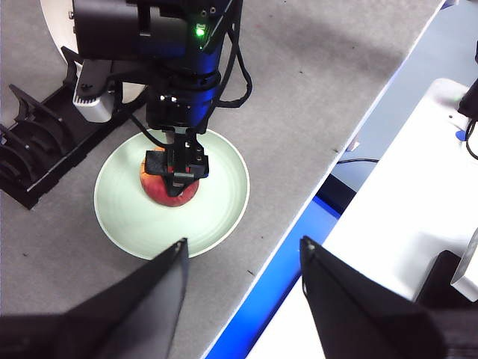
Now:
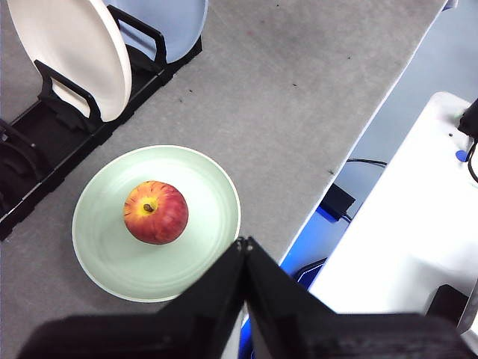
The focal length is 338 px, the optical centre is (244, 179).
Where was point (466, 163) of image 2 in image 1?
[465, 142]
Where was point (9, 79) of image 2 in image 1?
[36, 68]
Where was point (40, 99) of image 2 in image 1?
[65, 83]
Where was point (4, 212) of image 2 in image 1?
[31, 183]
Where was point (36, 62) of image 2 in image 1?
[62, 48]
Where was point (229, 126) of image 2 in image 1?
[239, 109]
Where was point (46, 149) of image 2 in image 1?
[70, 129]
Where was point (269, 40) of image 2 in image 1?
[277, 32]
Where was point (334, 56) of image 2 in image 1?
[339, 46]
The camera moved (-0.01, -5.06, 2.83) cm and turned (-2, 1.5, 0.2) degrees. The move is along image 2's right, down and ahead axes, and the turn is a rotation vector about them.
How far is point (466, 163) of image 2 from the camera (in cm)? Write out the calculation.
Same point in image 1: (465, 142)
Lens distortion: small
Corrected for the turn = (465, 142) rotated by (2, -1.5, -0.2) degrees = (453, 130)
Parallax in y = 130 - 163 = -33 px
Pixels from centre = 130 - 179 = -49 px
Depth = (focal length × move down - pixels from centre × move ahead) / parallax = (338 × (-5.06) - (-49) × 2.83) / (-33) = (-1710.28 - (-138.67)) / (-33) = -1571.61 / (-33) = 47.6 cm
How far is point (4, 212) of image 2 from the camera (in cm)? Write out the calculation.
Same point in image 1: (31, 183)
Lens distortion: small
Corrected for the turn = (31, 183) rotated by (2, -1.5, -0.2) degrees = (18, 172)
Parallax in y = 172 - 212 = -40 px
Pixels from centre = 172 - 179 = -7 px
Depth = (focal length × move down - pixels from centre × move ahead) / parallax = (338 × (-5.06) - (-7) × 2.83) / (-40) = (-1710.28 - (-19.81)) / (-40) = -1690.47 / (-40) = 42.3 cm
